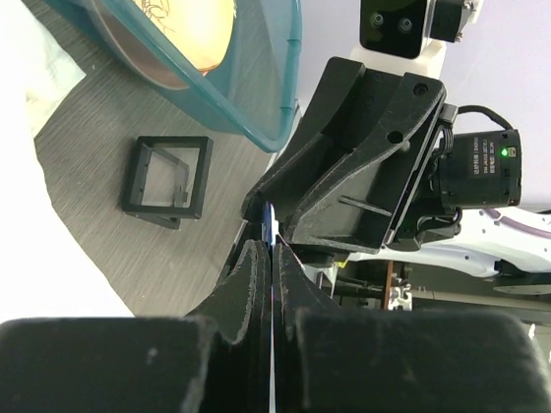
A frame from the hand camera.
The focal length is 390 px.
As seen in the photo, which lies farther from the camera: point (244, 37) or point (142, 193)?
point (244, 37)
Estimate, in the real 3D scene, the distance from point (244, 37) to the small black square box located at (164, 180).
about 0.246 m
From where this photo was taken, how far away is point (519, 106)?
about 0.652 m
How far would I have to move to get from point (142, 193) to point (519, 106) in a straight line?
about 0.640 m
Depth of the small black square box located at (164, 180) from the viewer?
about 0.376 m
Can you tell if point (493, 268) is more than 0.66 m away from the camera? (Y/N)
N
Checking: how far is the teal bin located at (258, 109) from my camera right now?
about 0.486 m
